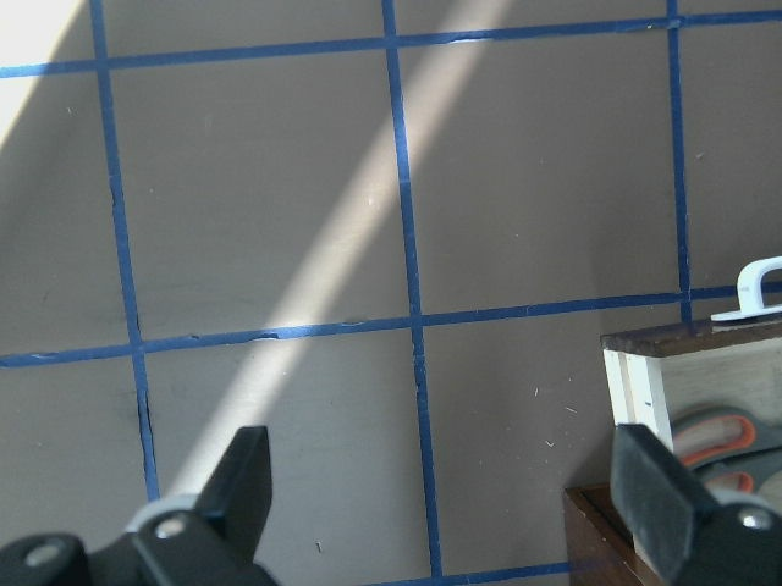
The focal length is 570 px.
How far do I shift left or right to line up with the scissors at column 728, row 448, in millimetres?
202 mm right
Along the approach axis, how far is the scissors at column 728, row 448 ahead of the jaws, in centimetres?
20.6 cm
